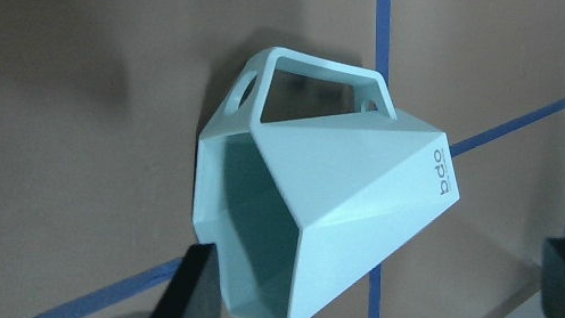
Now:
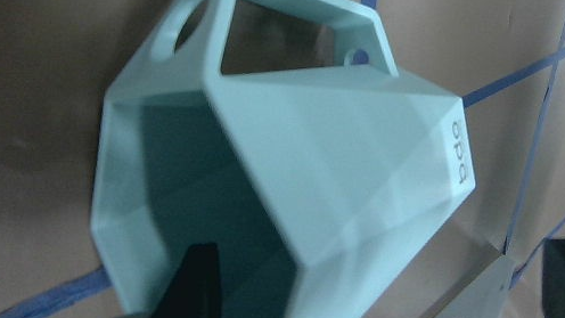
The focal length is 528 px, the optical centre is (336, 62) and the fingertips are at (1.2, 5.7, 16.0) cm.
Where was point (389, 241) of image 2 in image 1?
[373, 226]
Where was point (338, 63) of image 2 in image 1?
[357, 110]
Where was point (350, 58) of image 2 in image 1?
[365, 107]
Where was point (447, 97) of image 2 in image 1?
[431, 132]
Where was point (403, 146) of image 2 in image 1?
[386, 165]
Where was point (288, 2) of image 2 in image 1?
[314, 72]
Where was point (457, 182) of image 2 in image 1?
[438, 194]
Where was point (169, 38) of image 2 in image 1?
[235, 99]
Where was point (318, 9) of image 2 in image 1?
[336, 75]
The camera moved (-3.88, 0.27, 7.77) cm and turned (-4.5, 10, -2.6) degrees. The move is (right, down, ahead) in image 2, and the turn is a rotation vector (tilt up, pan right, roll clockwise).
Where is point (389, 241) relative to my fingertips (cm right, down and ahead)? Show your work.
Same point in image 1: (373, 226)
Lens distortion: small
Without the rotation = (373, 226) rotated by (4.5, -10, 2.6) degrees = (274, 181)
Shift in x = 274 - 389 = -115 px
Pixels from centre = 274 - 336 = -62 px
Depth = (focal length · move right - pixels from centre · move ahead) / shift = (528 · (-3.88) - (-62) · 7.77) / (-115) = (-2048.64 - (-481.74)) / (-115) = -1566.9 / (-115) = 13.6 cm
Right of the camera = (x - centre x) · depth / focal length = (389 - 336) · 13.6 / 528 = 1.4 cm
Down from the camera = (y - centre y) · depth / focal length = (241 - 62) · 13.6 / 528 = 4.6 cm
Offset = (right, down, depth) - fingertips = (1.4, 4.6, 13.6) - (1.2, 5.7, 16.0) = (0.2, -1.1, -2.4) cm
Would closing now pinch that exact spot? maybe
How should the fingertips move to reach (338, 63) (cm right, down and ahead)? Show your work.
Same point in image 1: (357, 110)
Lens distortion: small
Without the rotation = (357, 110) rotated by (4.5, -10, 2.6) degrees = (263, 67)
Shift in x = 263 - 338 = -75 px
Pixels from centre = 263 - 336 = -73 px
Depth = (focal length · move right - pixels from centre · move ahead) / shift = (528 · (-3.88) - (-73) · 7.77) / (-75) = (-2048.64 - (-567.21)) / (-75) = -1481.43 / (-75) = 19.8 cm
Right of the camera = (x - centre x) · depth / focal length = (338 - 336) · 19.8 / 528 = 0.1 cm
Down from the camera = (y - centre y) · depth / focal length = (63 - 62) · 19.8 / 528 = 0.0 cm
Offset = (right, down, depth) - fingertips = (0.1, 0.0, 19.8) - (1.2, 5.7, 16.0) = (-1.1, -5.7, 3.8) cm
Would closing now pinch that exact spot? no
